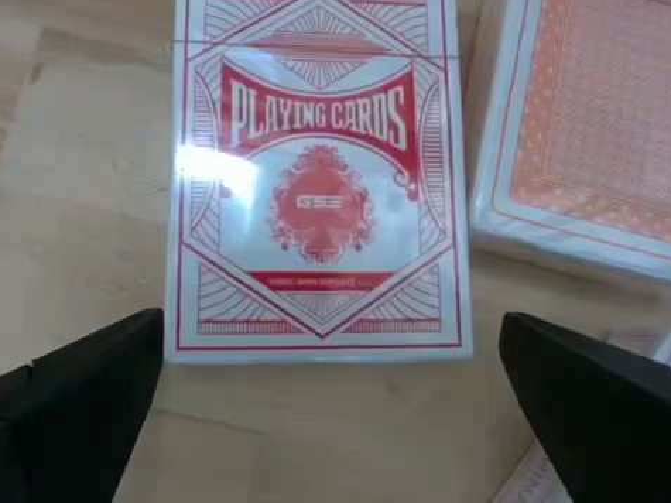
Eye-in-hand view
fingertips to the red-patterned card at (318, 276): 1.8 centimeters
